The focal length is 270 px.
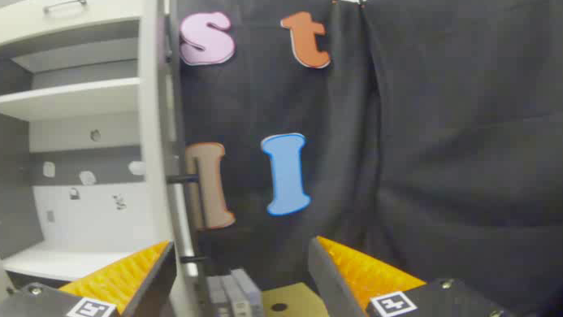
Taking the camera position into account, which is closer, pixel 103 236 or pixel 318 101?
pixel 103 236

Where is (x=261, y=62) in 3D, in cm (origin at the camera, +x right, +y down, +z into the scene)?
(-6.2, -37.0, 83.4)

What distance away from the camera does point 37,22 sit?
30.7 centimetres

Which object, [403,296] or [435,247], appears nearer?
[403,296]

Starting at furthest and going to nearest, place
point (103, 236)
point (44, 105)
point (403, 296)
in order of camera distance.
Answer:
1. point (103, 236)
2. point (44, 105)
3. point (403, 296)

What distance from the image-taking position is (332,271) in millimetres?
114

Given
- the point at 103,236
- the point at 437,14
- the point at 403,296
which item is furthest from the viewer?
the point at 437,14

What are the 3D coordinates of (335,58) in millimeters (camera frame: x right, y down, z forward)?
(226, -434, 931)

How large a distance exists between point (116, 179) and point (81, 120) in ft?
0.735

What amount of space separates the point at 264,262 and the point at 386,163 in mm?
624

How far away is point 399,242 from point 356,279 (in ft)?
3.138

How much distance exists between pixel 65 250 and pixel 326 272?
76.4 cm

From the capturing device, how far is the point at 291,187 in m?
0.890

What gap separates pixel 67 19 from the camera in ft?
1.123

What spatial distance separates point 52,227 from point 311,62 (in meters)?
1.101

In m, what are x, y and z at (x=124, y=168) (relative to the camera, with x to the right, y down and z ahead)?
(-0.434, 0.042, 0.631)

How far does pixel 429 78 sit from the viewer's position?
2.585 ft

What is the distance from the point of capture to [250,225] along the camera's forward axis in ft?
2.787

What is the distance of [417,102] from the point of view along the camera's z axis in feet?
2.764

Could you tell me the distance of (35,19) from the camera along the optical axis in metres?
0.302

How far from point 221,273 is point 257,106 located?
0.670m

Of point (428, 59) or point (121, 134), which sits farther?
point (428, 59)

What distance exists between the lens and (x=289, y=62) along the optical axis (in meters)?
0.873
